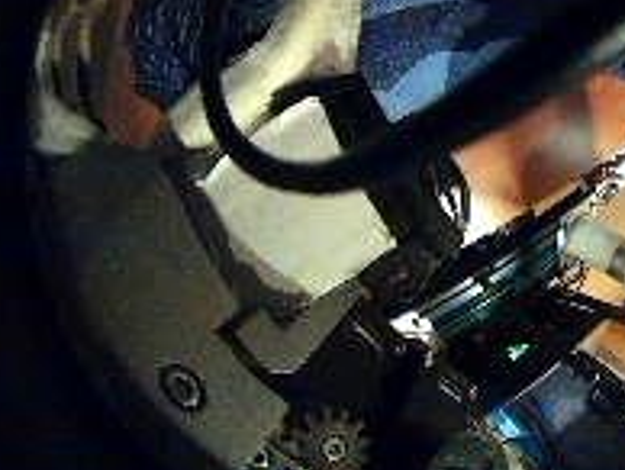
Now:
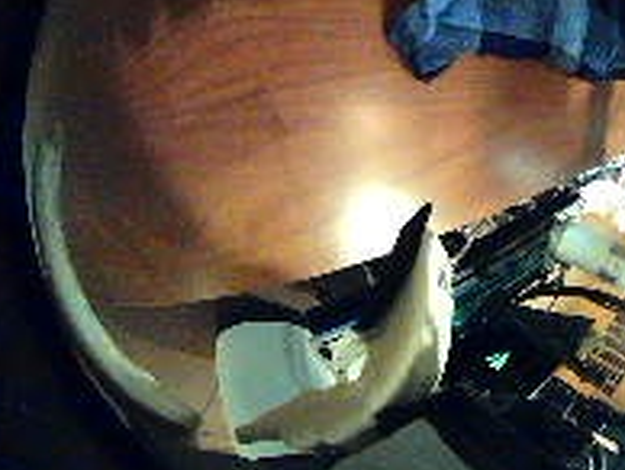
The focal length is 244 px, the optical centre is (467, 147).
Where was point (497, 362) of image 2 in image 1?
[517, 351]
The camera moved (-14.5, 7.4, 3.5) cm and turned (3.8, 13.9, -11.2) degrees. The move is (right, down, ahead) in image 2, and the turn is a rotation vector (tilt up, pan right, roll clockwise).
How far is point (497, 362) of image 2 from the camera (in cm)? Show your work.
In image 1: (517, 351)
Lens distortion: too large to triangulate
Depth by eye: about 36.4 cm
